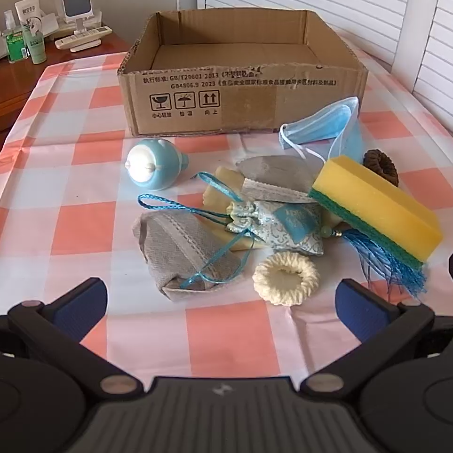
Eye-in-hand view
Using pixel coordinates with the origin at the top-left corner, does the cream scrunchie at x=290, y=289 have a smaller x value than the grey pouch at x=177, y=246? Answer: no
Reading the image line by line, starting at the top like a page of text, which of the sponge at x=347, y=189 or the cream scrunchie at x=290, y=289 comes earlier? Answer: the sponge
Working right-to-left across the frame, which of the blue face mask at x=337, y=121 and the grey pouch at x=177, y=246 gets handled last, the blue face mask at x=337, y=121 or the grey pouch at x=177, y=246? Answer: the grey pouch
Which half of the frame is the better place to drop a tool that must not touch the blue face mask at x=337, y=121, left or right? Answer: left
